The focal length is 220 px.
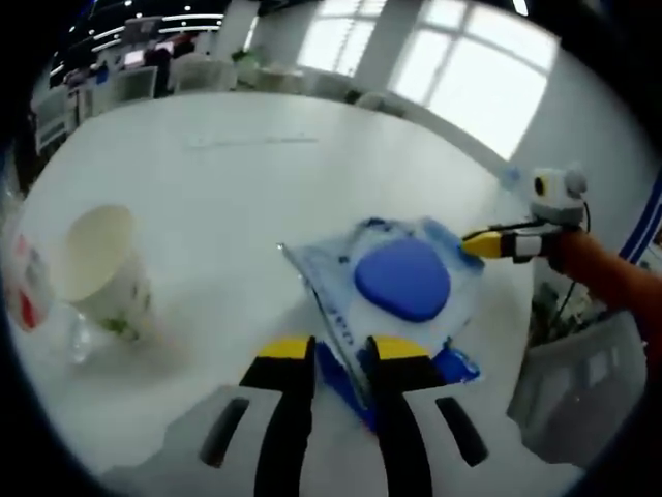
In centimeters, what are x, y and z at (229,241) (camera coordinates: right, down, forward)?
(-10.5, -0.1, 19.1)

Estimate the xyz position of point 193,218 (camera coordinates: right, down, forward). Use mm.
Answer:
(-154, -26, 194)

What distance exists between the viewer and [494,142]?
5.441ft

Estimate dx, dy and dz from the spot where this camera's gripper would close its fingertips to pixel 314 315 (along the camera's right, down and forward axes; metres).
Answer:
(-0.017, 0.008, 0.046)

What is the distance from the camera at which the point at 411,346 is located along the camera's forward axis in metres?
0.095

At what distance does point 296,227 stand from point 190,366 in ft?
0.568

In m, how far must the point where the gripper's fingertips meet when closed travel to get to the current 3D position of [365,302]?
0.028

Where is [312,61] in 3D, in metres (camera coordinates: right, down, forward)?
(-0.488, -3.289, 2.954)

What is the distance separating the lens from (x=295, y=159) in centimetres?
35.3

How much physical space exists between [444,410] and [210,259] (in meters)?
0.196

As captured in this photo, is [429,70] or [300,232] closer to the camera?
[300,232]

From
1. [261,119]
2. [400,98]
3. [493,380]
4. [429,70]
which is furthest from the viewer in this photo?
[400,98]

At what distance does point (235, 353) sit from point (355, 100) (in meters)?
2.642

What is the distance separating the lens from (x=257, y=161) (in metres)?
0.314

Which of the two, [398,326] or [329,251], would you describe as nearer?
[398,326]

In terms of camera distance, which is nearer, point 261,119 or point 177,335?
point 177,335

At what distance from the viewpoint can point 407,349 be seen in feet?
0.304

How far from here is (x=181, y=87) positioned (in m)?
1.134

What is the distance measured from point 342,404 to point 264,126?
20.71 inches

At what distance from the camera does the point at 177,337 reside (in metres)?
0.115

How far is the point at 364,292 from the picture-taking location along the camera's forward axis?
0.472 feet

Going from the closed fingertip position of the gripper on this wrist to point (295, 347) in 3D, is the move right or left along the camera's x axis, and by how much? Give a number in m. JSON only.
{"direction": "left", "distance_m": 0.019}

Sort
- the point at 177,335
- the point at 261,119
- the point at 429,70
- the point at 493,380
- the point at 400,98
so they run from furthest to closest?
the point at 400,98 > the point at 429,70 > the point at 261,119 > the point at 493,380 > the point at 177,335

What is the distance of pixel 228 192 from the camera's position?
241mm

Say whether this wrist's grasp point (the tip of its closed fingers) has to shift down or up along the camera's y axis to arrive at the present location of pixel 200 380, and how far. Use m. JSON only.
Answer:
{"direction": "down", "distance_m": 0.040}

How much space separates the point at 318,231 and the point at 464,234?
293mm

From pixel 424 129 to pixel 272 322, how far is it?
178.6cm
